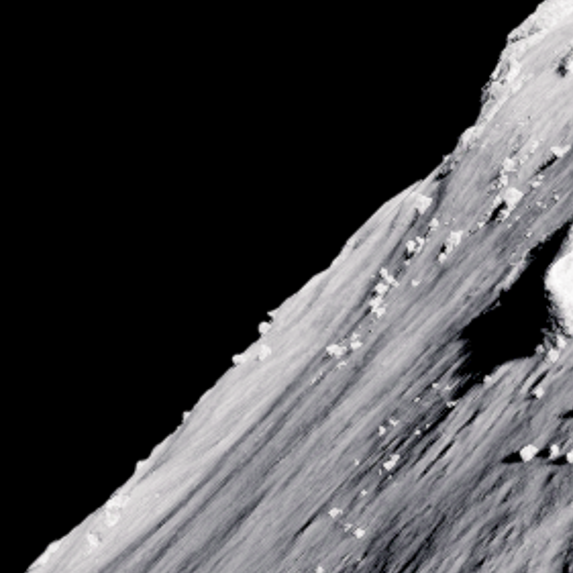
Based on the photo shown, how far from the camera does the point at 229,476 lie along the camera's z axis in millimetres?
57225

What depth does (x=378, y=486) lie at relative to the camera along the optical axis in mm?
19760

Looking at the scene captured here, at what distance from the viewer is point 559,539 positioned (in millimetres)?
9362

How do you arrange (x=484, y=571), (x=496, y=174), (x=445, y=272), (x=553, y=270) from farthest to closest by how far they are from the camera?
1. (x=496, y=174)
2. (x=445, y=272)
3. (x=553, y=270)
4. (x=484, y=571)

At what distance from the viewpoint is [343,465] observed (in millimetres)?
26106

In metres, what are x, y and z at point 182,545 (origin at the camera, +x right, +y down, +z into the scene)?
(-6.53, 17.27, 44.36)

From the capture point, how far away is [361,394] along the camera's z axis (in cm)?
3771

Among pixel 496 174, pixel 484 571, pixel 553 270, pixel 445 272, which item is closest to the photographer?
pixel 484 571

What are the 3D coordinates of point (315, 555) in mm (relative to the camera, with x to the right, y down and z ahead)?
(947, 8024, 19158)

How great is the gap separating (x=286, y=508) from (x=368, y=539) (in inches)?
475

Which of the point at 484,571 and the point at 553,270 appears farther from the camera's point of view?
the point at 553,270

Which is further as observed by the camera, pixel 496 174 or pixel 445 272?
pixel 496 174

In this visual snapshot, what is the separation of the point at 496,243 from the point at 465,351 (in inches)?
793

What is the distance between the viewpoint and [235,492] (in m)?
45.4

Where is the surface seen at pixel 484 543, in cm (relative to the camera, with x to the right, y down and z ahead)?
(363, 470, 1125)

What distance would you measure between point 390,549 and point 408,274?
63.4m

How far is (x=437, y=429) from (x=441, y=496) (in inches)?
200

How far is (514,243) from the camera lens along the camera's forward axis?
37758 millimetres

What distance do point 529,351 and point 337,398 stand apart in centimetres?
2633

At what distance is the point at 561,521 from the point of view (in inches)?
383

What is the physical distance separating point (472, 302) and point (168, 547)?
29.9 m

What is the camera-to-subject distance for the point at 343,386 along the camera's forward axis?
1837 inches
